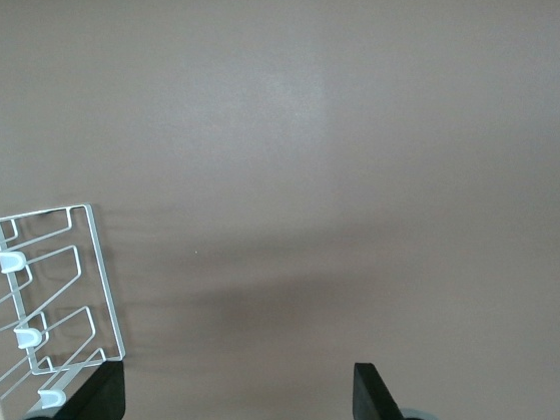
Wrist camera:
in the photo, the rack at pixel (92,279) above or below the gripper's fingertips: above
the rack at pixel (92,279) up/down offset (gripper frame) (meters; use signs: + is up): -0.050
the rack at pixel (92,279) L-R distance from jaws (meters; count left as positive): 0.231
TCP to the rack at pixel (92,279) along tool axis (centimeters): 37.0
